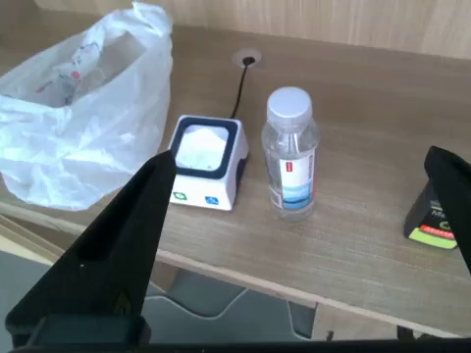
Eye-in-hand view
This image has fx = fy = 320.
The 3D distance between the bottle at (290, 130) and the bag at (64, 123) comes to 26.5 centimeters.
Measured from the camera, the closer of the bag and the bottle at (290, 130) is the bottle.
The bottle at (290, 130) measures 4.9 centimeters across.
